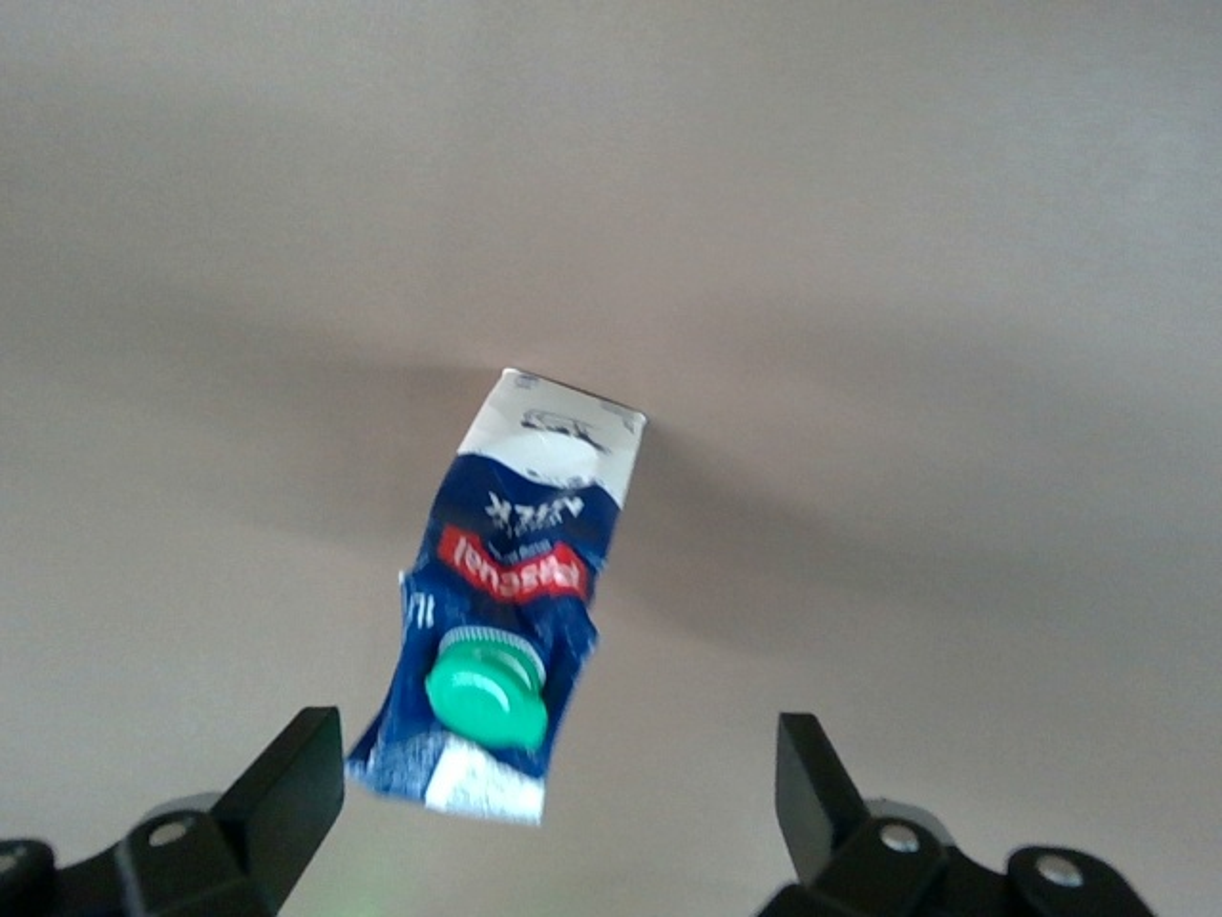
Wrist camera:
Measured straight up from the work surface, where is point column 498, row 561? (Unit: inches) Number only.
6.0

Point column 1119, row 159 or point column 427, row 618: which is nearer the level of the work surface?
point column 1119, row 159

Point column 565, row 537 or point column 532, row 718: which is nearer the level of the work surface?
point column 565, row 537

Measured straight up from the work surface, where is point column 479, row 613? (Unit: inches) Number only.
7.0

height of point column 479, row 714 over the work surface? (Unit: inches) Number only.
7.6

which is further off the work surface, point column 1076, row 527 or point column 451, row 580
point column 451, row 580

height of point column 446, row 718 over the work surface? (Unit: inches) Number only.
7.5

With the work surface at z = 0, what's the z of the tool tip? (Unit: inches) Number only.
8.9

